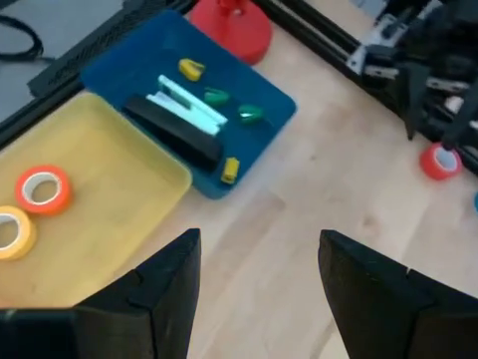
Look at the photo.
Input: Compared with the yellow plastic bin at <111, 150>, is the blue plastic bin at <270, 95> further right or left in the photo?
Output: Right.
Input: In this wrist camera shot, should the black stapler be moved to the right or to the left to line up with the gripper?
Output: Right.
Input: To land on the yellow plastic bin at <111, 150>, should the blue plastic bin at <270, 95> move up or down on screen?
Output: Down.
